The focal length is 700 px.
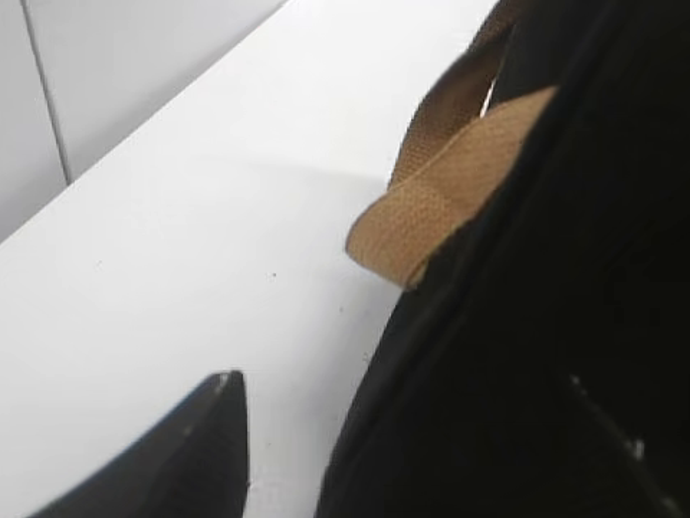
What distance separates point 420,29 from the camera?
57.6cm

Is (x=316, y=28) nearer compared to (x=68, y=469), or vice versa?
(x=68, y=469)

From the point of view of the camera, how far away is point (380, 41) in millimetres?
553

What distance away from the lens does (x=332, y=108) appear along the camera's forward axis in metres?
0.464

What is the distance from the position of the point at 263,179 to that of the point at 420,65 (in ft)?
0.621

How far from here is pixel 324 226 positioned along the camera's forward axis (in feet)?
1.203

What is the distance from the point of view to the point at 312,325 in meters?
0.311

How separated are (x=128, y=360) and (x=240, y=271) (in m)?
0.068

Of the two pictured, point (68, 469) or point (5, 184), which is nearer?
point (68, 469)

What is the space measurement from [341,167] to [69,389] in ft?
0.636

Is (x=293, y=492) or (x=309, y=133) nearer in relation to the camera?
(x=293, y=492)

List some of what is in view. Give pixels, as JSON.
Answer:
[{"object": "black bag", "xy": [643, 272]}]

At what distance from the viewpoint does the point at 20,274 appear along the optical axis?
33.0 cm

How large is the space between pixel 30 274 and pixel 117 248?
3.8cm

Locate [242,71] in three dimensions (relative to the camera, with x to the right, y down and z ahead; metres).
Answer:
(-0.072, -0.132, 0.499)

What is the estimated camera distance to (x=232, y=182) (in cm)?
39.3

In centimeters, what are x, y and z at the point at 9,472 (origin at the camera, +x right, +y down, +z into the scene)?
(-11.5, 7.3, 25.4)

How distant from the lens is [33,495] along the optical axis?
248 millimetres
